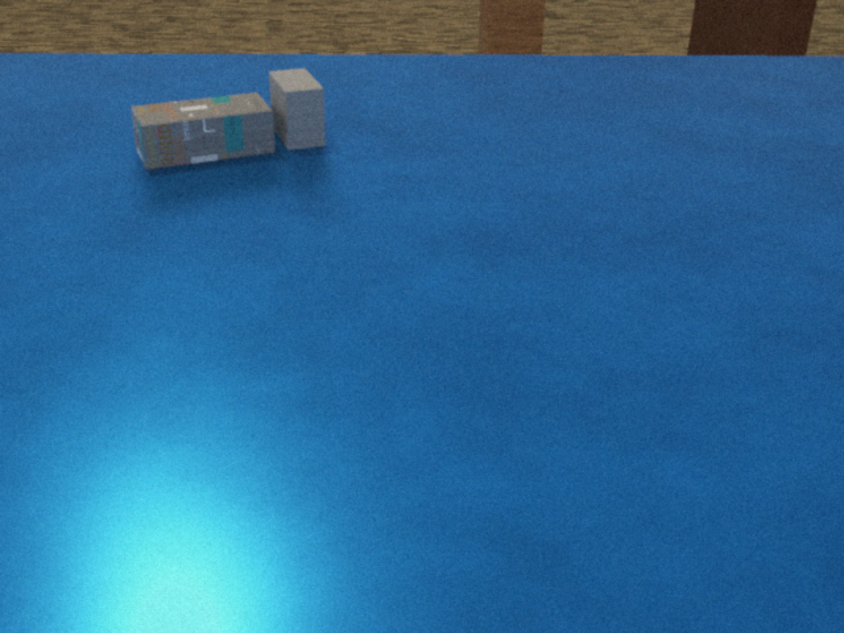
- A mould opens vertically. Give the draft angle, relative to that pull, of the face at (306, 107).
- 0°
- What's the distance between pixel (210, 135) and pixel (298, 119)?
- 0.059 metres
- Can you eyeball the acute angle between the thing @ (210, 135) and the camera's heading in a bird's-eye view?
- 67°
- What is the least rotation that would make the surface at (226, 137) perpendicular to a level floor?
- 0°
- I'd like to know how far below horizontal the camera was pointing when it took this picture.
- 31°
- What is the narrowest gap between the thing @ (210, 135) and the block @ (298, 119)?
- 0.010 metres
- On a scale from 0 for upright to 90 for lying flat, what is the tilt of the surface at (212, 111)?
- 88°
